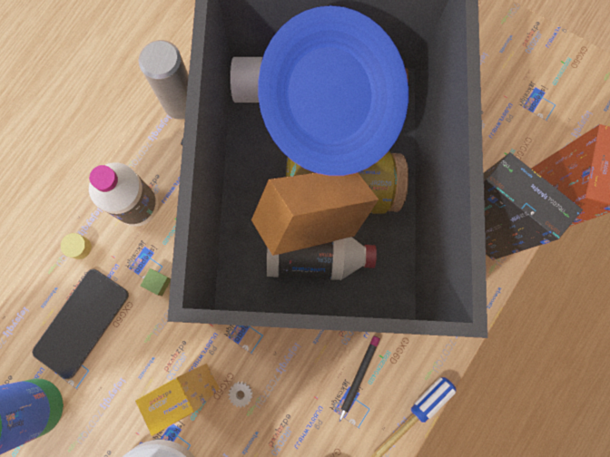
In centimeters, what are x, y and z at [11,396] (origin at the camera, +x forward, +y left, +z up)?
(55.9, 33.4, -19.2)

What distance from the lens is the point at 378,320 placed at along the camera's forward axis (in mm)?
483

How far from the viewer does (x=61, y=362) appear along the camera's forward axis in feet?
2.187

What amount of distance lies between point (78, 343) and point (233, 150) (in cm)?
34.4

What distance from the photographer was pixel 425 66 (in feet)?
2.322

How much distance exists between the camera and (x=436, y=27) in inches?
26.02

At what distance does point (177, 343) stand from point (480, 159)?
44.7cm

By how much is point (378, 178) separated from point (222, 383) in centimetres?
33.9

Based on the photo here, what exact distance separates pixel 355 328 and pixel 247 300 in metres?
0.250

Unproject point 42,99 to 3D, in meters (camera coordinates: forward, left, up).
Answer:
(1.429, 0.761, 0.375)

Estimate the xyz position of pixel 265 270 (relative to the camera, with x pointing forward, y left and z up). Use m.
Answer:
(0.705, 0.055, -0.059)

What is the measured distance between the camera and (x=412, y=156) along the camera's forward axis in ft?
2.438

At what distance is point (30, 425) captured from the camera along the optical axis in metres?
0.577

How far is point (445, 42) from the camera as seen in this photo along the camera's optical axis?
618mm

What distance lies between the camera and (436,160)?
0.634m

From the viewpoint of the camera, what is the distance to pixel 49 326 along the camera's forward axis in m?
0.675

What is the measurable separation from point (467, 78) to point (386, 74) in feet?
0.351
